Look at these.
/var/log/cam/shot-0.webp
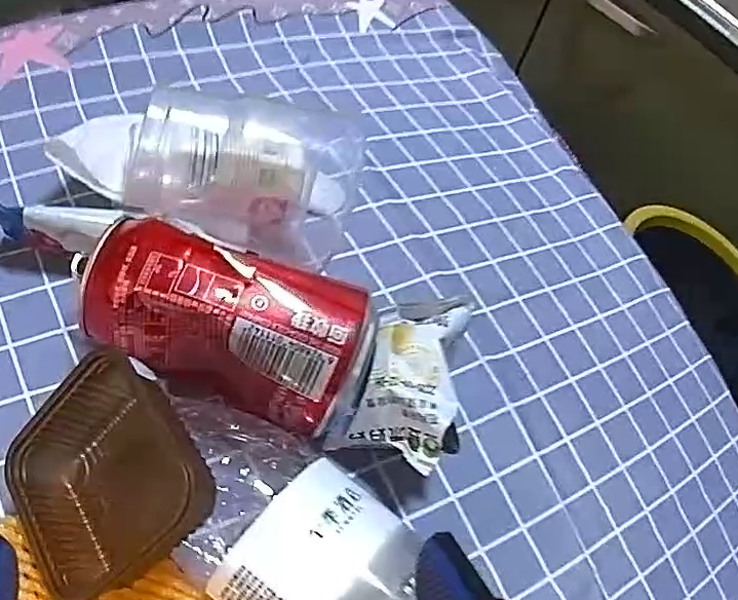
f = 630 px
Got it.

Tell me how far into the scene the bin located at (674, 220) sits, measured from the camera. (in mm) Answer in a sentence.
Its depth is about 542mm.
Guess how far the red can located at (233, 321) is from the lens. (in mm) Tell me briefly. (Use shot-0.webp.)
Depth: 219mm.
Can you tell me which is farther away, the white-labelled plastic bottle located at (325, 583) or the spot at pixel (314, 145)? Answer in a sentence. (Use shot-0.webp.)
The spot at pixel (314, 145) is further.
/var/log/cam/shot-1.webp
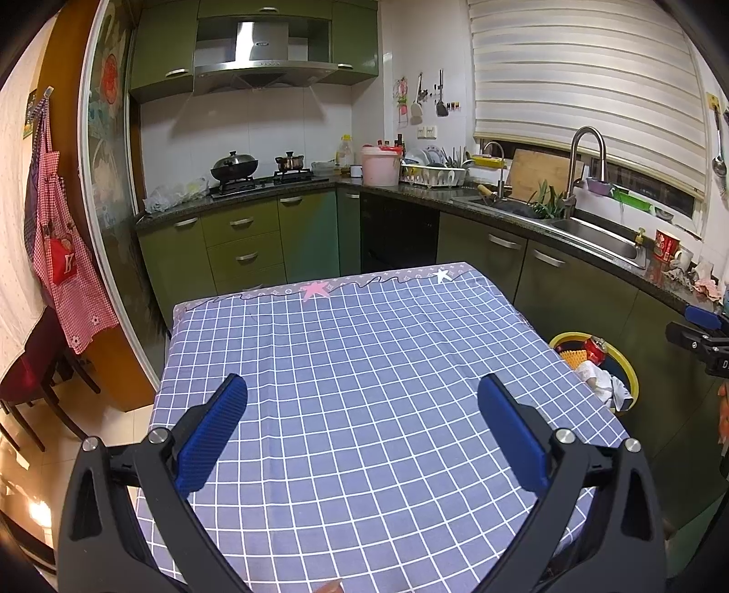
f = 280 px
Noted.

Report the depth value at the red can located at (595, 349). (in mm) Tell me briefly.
402mm or so.
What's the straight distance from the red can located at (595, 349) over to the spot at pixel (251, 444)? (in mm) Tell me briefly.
Roughly 599mm in a straight line.
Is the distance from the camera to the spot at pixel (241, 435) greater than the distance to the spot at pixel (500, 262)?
No.
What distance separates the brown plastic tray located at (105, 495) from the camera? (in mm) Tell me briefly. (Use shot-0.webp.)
180mm, roughly.
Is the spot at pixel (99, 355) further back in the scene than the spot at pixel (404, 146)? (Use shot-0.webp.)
No.
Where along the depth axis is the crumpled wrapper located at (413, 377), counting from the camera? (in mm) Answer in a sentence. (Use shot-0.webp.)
The camera is 253mm from the crumpled wrapper located at (413, 377).
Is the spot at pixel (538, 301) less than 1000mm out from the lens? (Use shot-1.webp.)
Yes.
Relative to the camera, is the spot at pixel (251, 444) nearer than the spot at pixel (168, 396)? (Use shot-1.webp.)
Yes.
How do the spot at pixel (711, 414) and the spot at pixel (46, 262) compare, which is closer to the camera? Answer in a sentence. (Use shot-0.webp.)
It's the spot at pixel (46, 262).
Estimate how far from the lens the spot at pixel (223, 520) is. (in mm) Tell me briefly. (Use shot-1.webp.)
About 175mm.
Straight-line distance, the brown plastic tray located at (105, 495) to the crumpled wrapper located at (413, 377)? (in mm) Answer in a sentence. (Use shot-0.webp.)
It's about 128mm.
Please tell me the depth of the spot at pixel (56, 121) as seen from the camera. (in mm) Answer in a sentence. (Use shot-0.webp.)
The depth is 326mm.
